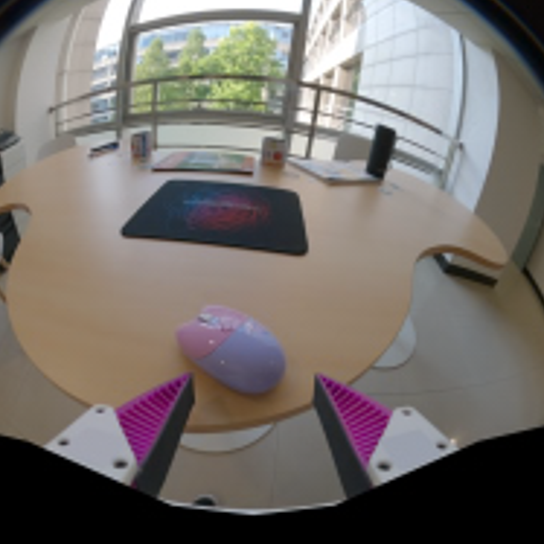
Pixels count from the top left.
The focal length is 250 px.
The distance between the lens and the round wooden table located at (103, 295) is 9.9 inches.
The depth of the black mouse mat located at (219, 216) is 16.6 inches.
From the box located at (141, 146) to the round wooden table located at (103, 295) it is 25.2 inches.
